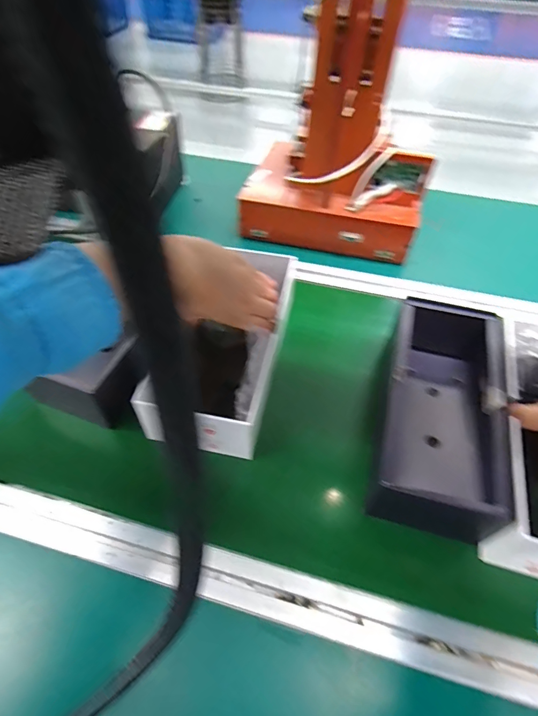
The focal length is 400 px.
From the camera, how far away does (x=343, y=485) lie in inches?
17.81

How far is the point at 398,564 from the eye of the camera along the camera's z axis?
41.7cm

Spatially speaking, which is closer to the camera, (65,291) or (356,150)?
(65,291)

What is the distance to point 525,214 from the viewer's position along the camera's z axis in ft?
3.344

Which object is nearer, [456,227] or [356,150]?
[356,150]

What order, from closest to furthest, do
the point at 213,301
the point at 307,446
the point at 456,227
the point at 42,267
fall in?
the point at 42,267 → the point at 213,301 → the point at 307,446 → the point at 456,227

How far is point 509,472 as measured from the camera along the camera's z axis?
0.351 metres

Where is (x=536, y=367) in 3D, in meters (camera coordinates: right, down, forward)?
(0.303, 0.013, 0.464)

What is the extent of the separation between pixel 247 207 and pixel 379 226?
0.655 feet

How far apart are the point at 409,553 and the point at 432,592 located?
0.041 m

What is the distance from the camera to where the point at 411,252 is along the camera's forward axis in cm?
104.9

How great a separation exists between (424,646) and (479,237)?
979 mm

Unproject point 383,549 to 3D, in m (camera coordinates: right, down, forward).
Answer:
(0.127, 0.213, 0.426)

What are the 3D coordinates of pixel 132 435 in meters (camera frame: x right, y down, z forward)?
(-0.153, 0.088, 0.434)

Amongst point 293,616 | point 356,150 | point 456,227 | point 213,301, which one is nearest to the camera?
point 293,616

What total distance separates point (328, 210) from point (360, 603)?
1.715ft

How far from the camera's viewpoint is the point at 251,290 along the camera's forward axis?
0.437 meters

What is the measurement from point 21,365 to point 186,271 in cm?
18.0

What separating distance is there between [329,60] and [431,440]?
0.479 m

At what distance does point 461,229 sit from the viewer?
102.4cm

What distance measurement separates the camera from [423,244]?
3.434 ft

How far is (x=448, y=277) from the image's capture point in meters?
1.075

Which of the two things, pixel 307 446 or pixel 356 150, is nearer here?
pixel 307 446
